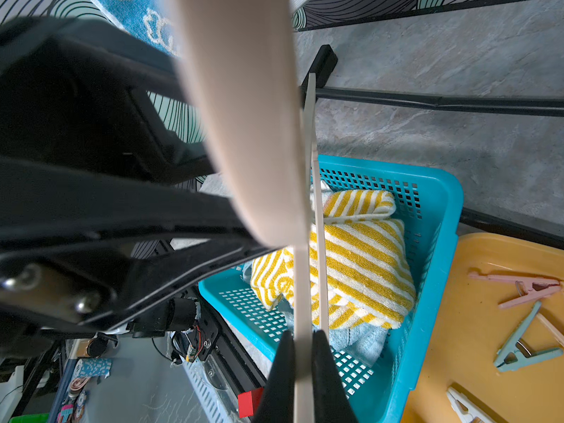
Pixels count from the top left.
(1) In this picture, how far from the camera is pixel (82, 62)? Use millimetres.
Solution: 82 millimetres
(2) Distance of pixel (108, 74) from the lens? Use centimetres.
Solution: 8.6 centimetres
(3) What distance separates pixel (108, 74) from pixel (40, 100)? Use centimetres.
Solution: 2.2 centimetres
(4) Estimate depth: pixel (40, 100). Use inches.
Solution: 2.9 inches
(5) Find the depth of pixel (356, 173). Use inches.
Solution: 12.9 inches
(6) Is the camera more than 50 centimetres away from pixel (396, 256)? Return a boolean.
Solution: false
